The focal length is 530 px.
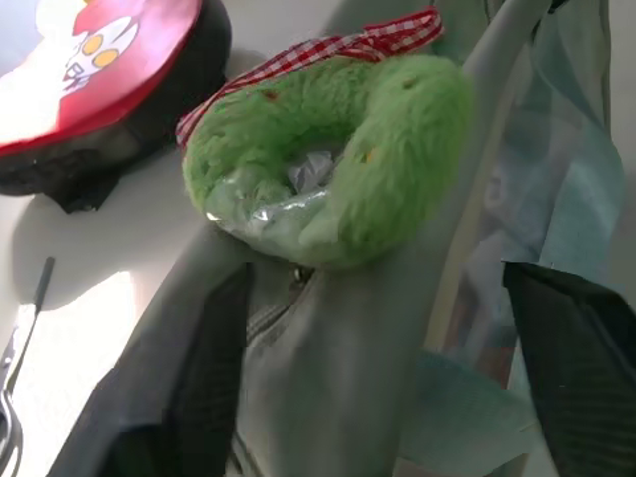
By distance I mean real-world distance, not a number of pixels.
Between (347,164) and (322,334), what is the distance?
1.28 inches

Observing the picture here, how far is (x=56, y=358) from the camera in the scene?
347 mm

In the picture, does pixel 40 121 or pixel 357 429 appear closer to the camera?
pixel 357 429

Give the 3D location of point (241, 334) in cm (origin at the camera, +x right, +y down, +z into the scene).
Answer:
(-1.4, 1.8, 10.0)

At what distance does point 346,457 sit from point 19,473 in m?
0.302

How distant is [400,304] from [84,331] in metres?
0.311

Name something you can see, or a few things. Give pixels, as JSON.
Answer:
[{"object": "keychain", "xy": [331, 154]}]

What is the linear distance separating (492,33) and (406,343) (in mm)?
95

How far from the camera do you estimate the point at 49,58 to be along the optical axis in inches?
17.29

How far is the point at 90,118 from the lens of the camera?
374 millimetres

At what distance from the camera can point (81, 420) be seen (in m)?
0.065

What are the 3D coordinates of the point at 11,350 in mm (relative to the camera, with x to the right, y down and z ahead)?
(-214, 78, 366)

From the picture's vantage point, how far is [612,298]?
77 mm

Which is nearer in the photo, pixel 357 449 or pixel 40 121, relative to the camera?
pixel 357 449

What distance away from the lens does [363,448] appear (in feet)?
0.294

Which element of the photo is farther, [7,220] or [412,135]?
[7,220]

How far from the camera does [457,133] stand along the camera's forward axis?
9.8cm

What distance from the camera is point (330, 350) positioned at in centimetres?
9.7
